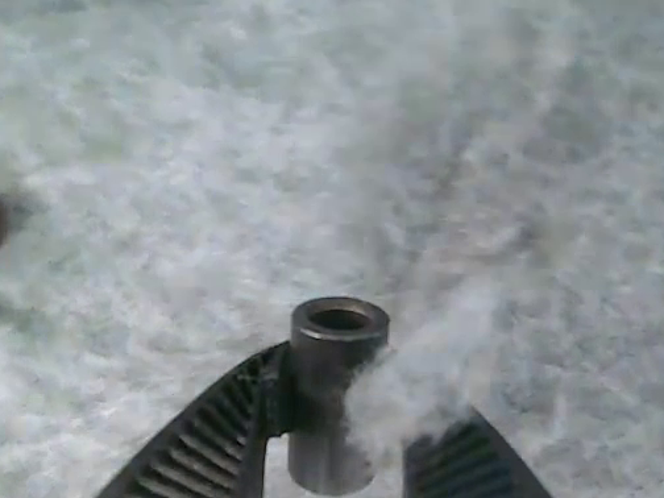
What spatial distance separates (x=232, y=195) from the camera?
155mm

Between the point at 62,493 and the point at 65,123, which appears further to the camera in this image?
the point at 62,493

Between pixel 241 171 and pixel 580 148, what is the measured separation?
85mm

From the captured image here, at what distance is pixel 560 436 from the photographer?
162mm

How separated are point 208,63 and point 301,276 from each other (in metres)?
0.057

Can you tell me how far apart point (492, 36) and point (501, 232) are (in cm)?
4.8

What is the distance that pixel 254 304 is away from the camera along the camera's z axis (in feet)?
0.528

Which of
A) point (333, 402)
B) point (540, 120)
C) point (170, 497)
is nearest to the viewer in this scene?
point (170, 497)

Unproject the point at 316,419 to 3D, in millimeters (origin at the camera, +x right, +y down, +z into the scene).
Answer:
(-3, 33, 115)

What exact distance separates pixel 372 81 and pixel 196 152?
47 millimetres

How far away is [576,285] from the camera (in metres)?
0.152

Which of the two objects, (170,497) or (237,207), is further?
(237,207)

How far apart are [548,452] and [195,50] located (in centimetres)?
14.2

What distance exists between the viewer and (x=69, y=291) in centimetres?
16.3

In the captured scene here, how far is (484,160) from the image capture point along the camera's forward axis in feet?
0.486

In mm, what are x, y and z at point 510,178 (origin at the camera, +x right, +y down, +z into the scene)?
(45, -18, 148)

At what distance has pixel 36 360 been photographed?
16.8 cm

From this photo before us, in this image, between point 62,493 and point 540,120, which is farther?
point 62,493

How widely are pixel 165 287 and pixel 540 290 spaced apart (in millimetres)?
100

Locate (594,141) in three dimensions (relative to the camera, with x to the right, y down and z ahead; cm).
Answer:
(6.5, -2.7, 14.4)

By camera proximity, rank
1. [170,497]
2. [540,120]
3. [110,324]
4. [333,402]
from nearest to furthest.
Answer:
[170,497]
[333,402]
[540,120]
[110,324]

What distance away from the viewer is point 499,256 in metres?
0.153

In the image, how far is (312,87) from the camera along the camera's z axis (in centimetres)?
14.8
